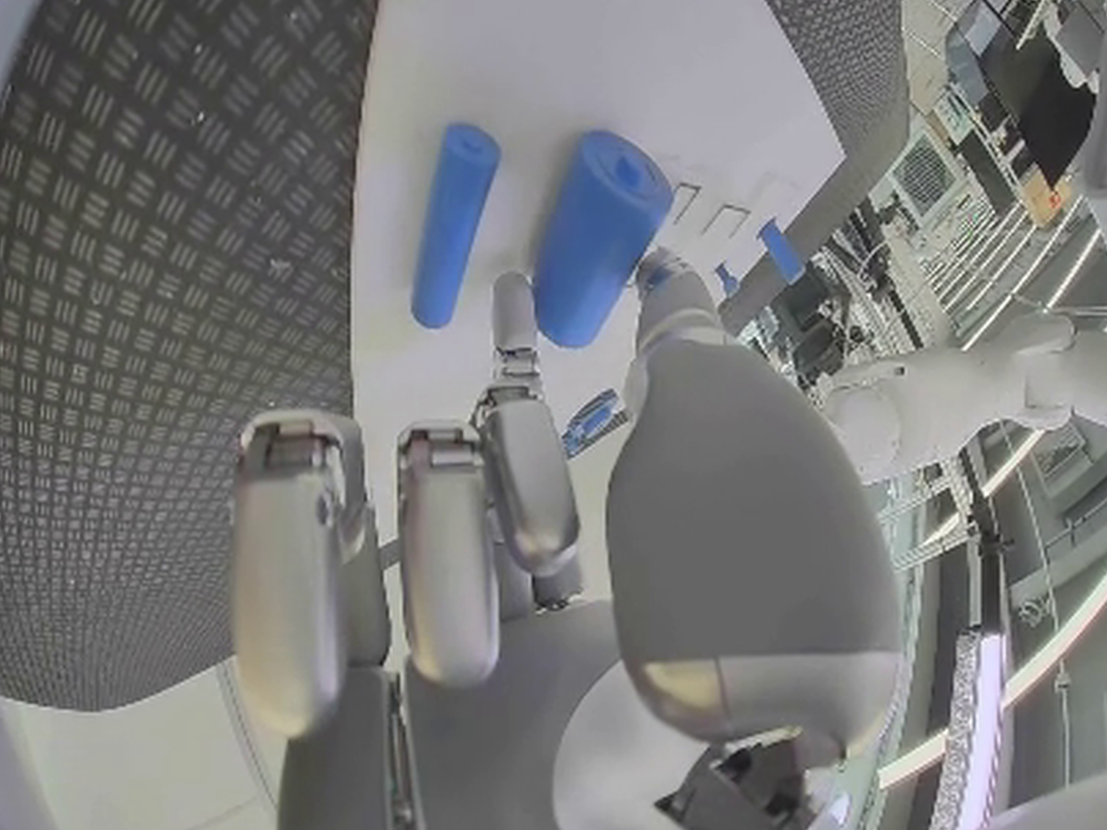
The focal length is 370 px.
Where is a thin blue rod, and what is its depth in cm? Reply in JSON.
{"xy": [456, 217], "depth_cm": 8.5}
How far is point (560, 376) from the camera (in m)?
0.268
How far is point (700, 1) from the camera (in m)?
0.088
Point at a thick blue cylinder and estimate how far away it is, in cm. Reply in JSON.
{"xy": [601, 234], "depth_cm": 10.9}
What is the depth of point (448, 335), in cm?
14.4
